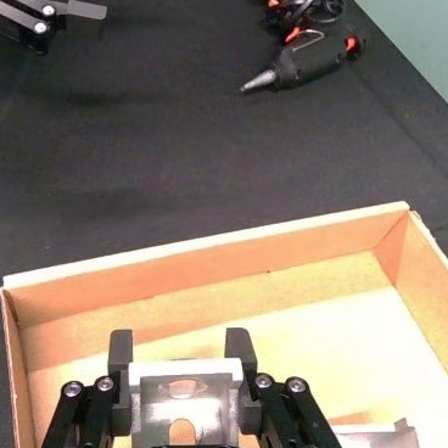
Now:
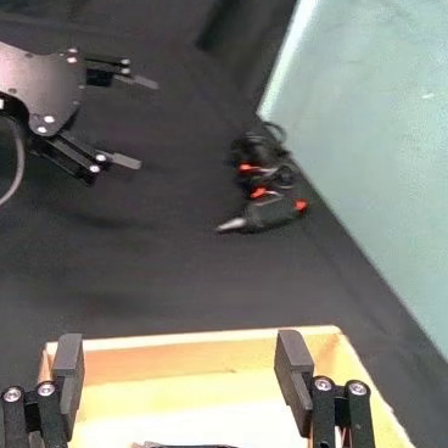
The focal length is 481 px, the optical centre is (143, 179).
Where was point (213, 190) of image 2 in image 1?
[235, 39]
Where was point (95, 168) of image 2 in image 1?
[41, 27]
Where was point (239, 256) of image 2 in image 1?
[271, 121]
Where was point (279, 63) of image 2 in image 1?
out of view
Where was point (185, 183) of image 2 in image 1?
[198, 35]
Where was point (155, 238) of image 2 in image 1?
[160, 111]
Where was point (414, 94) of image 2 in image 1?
out of view
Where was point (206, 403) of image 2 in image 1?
[233, 318]
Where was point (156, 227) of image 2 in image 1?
[161, 97]
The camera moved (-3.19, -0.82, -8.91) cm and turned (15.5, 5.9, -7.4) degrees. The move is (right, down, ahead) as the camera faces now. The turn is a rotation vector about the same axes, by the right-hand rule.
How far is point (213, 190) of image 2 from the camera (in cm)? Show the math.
Match in image 1: (235, 39)
Lens distortion: small
With the camera's turn undone = (235, 39) rotated by (-15.5, -5.9, 7.4) degrees = (190, 183)
Disparity in x = 190 - 213 = -23 px
Pixels from centre = 190 - 143 = 47 px
Depth = (focal length * move right - pixels from centre * move ahead) / disparity = (481 * (-3.19) - 47 * (-8.91)) / (-23) = (-1534.39 - (-418.77)) / (-23) = -1115.62 / (-23) = 48.5 cm
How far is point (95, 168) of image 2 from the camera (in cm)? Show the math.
Match in image 1: (41, 27)
Lens distortion: small
With the camera's turn undone = (41, 27) rotated by (-15.5, -5.9, 7.4) degrees = (6, 145)
Disparity in x = 6 - 95 = -89 px
Pixels from centre = 6 - 143 = -137 px
Depth = (focal length * move right - pixels from centre * move ahead) / disparity = (481 * (-3.19) - (-137) * (-8.91)) / (-89) = (-1534.39 - 1220.67) / (-89) = -2755.06 / (-89) = 31.0 cm
